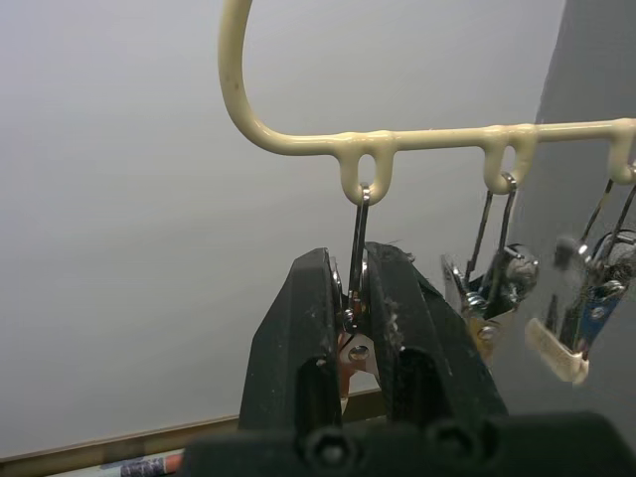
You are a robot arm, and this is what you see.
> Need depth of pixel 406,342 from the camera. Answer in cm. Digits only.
6.5
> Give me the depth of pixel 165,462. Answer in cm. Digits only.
86.3
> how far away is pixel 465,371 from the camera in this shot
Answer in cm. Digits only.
6.3
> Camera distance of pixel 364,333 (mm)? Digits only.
95
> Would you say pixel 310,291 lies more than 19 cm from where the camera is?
no
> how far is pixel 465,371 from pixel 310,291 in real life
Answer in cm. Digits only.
3.3
